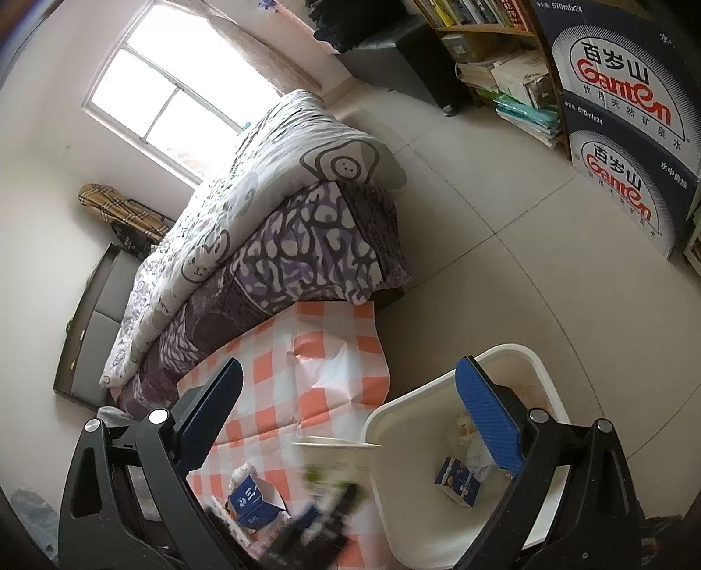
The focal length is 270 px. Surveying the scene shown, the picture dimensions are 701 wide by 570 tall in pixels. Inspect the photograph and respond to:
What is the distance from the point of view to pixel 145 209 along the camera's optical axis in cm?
213.5

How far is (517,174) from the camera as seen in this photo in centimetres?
59.9

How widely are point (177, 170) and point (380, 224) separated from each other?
2.599 metres

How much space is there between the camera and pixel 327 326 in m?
0.477

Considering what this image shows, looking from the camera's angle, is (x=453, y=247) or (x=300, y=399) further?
(x=453, y=247)

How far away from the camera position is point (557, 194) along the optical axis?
1.638 feet

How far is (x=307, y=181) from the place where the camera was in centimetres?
47.0

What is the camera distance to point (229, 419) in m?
0.468

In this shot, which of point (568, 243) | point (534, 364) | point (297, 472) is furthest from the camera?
point (568, 243)

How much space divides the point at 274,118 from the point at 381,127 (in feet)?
1.716

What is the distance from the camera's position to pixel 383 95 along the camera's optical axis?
1369mm

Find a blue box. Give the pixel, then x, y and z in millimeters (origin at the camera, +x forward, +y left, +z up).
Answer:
(252, 500), at (306, 156, -337)

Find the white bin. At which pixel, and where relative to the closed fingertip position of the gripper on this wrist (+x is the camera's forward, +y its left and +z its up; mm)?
[547, 381], offset (69, -188, -55)

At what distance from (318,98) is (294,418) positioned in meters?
1.294

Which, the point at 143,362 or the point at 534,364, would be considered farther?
the point at 143,362

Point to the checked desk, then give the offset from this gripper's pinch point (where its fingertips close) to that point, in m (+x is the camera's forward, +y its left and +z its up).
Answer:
(332,373), offset (0.257, 0.028, -0.091)

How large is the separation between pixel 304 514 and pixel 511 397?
274 mm

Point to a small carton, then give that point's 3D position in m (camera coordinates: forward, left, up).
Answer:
[458, 480], at (0.331, -0.175, -0.315)

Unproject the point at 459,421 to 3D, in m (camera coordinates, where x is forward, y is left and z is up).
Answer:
(0.425, -0.199, -0.247)

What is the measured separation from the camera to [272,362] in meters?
0.468

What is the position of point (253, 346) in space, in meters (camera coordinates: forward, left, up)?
(0.527, 0.201, -0.123)
